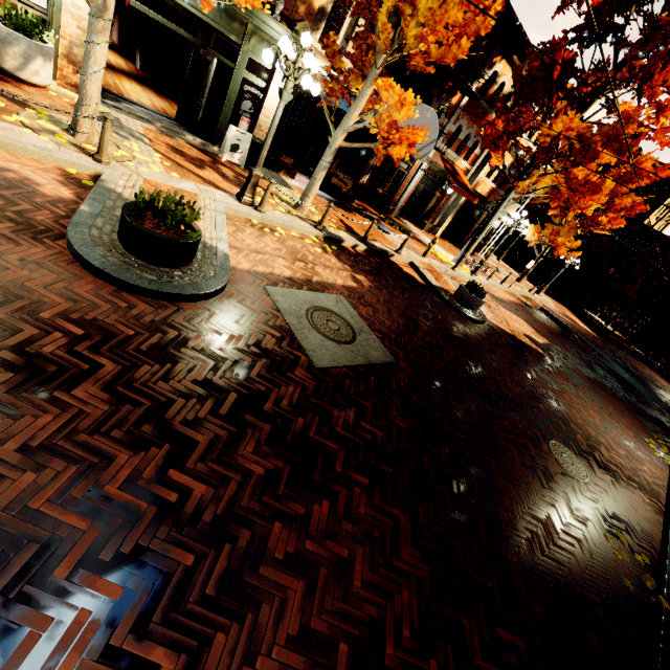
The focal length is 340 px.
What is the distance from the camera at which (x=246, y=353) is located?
4.56m

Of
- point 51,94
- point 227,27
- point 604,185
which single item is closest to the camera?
point 51,94

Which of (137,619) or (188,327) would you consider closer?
(137,619)

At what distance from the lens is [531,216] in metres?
40.8

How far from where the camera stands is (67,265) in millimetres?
4137

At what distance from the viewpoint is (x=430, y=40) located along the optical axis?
28.8ft

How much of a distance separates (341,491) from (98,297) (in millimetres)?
3622

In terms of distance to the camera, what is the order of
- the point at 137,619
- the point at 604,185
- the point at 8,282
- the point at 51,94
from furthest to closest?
the point at 604,185 > the point at 51,94 > the point at 8,282 > the point at 137,619

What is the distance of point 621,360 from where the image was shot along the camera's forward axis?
876 inches

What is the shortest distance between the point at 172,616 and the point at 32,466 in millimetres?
1482

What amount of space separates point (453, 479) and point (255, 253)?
5.50 m

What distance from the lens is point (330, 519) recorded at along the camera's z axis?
3.34 meters

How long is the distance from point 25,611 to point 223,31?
1229 centimetres

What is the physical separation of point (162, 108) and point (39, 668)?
14.1m

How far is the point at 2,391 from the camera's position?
2.75 metres

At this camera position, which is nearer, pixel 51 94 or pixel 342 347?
pixel 342 347

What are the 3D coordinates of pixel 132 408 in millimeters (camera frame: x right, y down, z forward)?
(-1925, 701, 3184)

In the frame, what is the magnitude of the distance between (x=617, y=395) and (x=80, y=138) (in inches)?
761

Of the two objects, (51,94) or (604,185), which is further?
(604,185)

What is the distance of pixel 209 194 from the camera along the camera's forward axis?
25.6 feet

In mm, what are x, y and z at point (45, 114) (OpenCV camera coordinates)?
(-5718, -4353, 6617)

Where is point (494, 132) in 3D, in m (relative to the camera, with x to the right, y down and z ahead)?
(6.21, -7.88, 13.04)

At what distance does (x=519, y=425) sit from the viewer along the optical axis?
7.12 m
